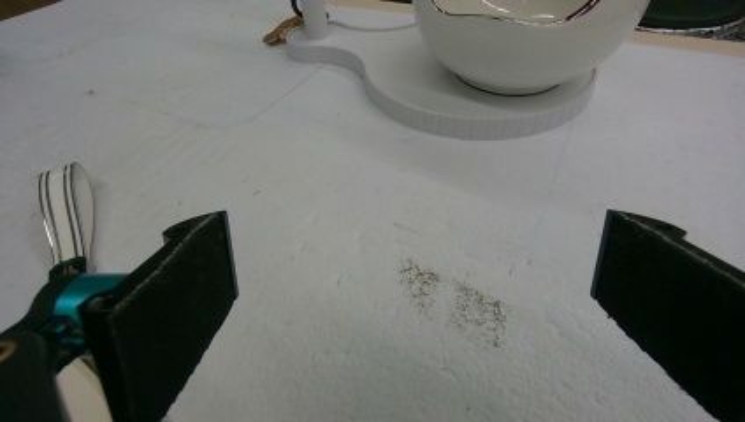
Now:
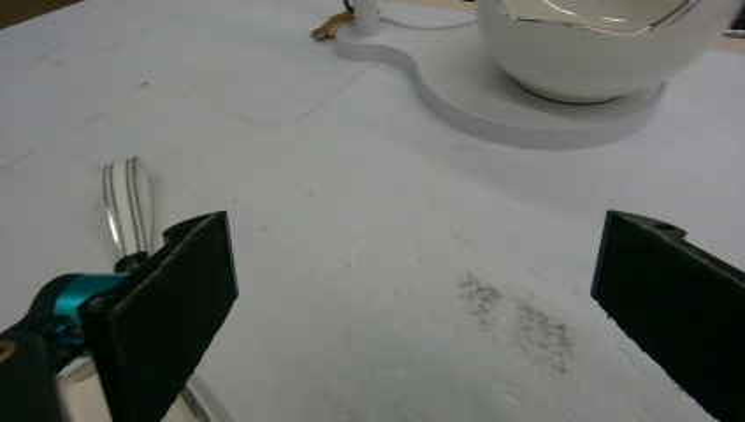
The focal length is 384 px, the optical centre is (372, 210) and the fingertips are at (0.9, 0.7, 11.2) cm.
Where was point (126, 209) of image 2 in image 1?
[63, 215]
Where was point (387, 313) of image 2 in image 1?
[328, 302]
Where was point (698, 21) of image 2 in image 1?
[611, 13]
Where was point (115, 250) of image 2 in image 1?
[50, 257]
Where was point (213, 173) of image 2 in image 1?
[159, 176]
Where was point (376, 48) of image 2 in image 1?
[326, 50]
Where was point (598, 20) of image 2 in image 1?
[529, 16]
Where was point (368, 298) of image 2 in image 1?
[310, 288]
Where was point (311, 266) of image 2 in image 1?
[255, 261]
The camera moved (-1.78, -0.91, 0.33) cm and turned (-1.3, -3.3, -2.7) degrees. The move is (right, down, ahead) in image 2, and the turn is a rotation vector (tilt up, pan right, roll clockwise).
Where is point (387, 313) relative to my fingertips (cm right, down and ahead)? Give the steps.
In image 1: (328, 302)
Lens distortion: small
Without the rotation = (328, 302) rotated by (1.3, 3.3, 2.7) degrees = (346, 291)
Parallax in x = 346 − 387 = -41 px
Pixels from centre = 346 − 372 = -26 px
Depth = (focal length × move right − pixels from centre × move ahead) / parallax = (384 × (-1.78) − (-26) × 0.33) / (-41) = (-683.52 − (-8.58)) / (-41) = -674.94 / (-41) = 16.5 cm
Right of the camera = (x − centre x) × depth / focal length = (387 − 372) × 16.5 / 384 = 0.6 cm
Down from the camera = (y − centre y) × depth / focal length = (313 − 210) × 16.5 / 384 = 4.4 cm
From the fingertips = (right, down, depth) − fingertips = (0.6, 4.4, 16.5) − (0.9, 0.7, 11.2) = (-0.3, 3.7, 5.3) cm
Between the fingers? no
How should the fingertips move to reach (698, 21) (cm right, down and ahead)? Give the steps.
In image 1: (611, 13)
Lens distortion: small
Without the rotation = (611, 13) rotated by (1.3, 3.3, 2.7) degrees = (656, 6)
Parallax in x = 656 − 698 = -42 px
Pixels from centre = 656 − 372 = 284 px
Depth = (focal length × move right − pixels from centre × move ahead) / parallax = (384 × (-1.78) − 284 × 0.33) / (-42) = (-683.52 − 93.72) / (-42) = -777.24 / (-42) = 18.5 cm
Right of the camera ≈ 15.9 cm
Down from the camera ≈ -9.2 cm
From the fingertips = (right, down, depth) − fingertips = (15.9, -9.2, 18.5) − (0.9, 0.7, 11.2) = (15.0, -9.9, 7.3) cm
Between the fingers? no
